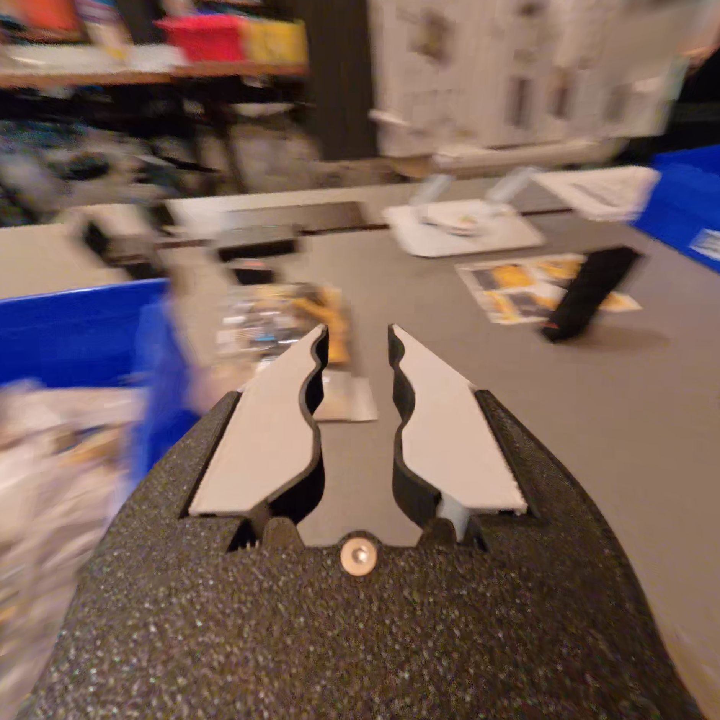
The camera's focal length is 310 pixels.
sensor-to-surface at column 712, row 228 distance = 43.7 centimetres
estimated depth of the flat leaflet near column 345, row 398 = 29.5 centimetres
the table near column 545, row 399 z-depth = 31.2 centimetres
est. distance the table near column 545, row 399 to the flat leaflet near column 345, row 398 = 20.3 centimetres
camera depth of the surface at column 497, row 30 = 30.8 centimetres
the surface at column 30, row 183 camera range = 233.1 centimetres
the surface at column 34, row 31 / the surface at column 712, row 228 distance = 429.6 centimetres
range to the surface at column 351, row 204 = 58.5 centimetres
